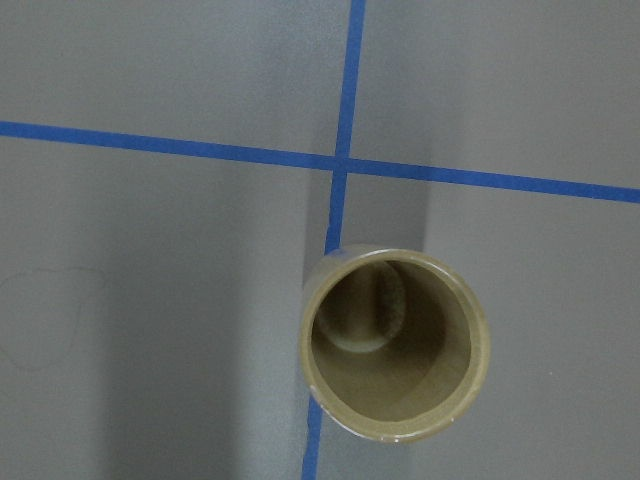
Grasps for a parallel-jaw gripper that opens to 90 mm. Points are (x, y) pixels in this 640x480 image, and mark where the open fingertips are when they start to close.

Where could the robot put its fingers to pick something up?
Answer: [[294, 372], [422, 240]]

